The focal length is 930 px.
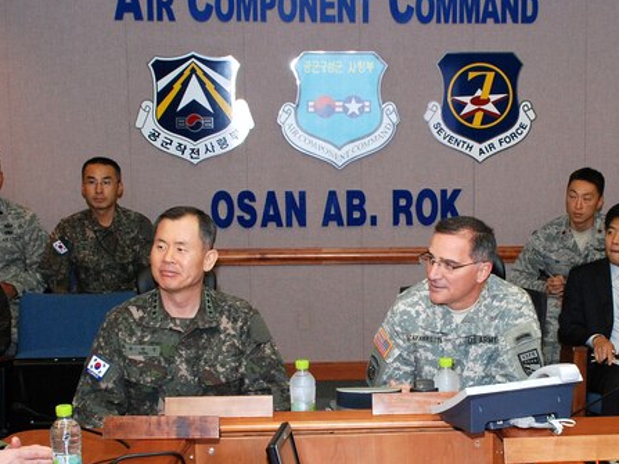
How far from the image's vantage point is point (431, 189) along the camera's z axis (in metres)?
6.08

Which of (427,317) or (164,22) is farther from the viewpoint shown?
(164,22)

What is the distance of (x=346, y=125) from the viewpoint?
6024mm

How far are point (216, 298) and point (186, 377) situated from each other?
0.29m

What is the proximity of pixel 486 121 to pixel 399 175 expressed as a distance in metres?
0.67

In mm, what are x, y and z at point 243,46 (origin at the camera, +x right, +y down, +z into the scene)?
(-420, -1177, 5968)

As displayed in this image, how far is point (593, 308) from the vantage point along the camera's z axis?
4158mm

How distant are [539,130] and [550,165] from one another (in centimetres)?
24

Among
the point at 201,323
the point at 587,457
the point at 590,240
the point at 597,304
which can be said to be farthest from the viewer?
the point at 590,240

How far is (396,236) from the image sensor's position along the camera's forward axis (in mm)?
6096

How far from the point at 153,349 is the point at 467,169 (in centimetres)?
359

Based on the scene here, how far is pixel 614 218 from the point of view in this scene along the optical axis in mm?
4158

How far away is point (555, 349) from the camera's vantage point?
4.68 meters

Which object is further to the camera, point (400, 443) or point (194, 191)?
point (194, 191)

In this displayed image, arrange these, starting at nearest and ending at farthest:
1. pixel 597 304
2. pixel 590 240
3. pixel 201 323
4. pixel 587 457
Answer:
pixel 587 457, pixel 201 323, pixel 597 304, pixel 590 240

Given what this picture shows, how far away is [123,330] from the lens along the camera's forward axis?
294cm

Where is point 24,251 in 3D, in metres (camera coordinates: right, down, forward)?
(-1.65, 0.11, 5.44)

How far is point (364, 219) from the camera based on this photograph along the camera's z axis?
6.08 metres

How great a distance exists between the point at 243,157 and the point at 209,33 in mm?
798

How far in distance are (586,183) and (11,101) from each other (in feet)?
11.6

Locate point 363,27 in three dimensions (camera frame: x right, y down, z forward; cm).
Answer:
(35, -131, 598)

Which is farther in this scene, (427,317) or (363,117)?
(363,117)

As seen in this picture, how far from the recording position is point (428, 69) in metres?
6.02
